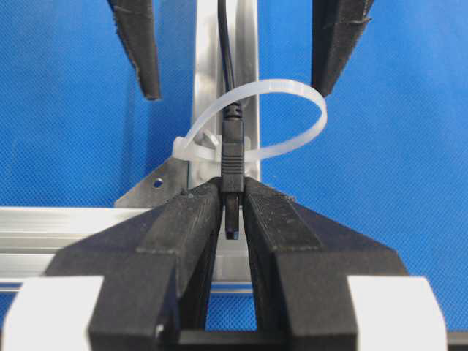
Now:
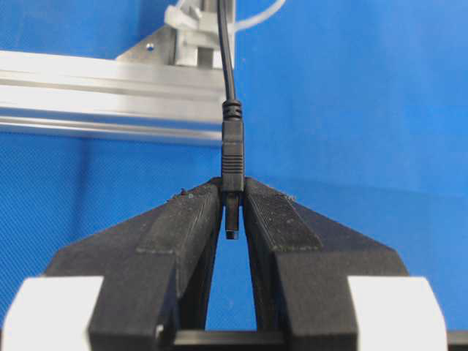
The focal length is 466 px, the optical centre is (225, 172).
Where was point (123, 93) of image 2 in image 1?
hidden
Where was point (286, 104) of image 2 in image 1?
hidden
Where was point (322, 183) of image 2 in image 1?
hidden
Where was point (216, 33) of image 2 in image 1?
hidden
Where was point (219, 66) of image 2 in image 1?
hidden
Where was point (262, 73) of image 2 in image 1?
[299, 192]
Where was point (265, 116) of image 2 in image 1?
hidden
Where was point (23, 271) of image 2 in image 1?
out of view
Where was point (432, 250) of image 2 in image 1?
out of view
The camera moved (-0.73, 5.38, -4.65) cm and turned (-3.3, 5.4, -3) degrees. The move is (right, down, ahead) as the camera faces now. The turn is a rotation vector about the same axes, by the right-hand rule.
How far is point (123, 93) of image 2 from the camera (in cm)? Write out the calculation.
Same point in image 1: hidden, so can't triangulate
Depth ≈ 21.6 cm
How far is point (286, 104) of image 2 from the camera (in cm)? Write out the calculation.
Same point in image 1: hidden, so can't triangulate
Depth ≈ 25.7 cm
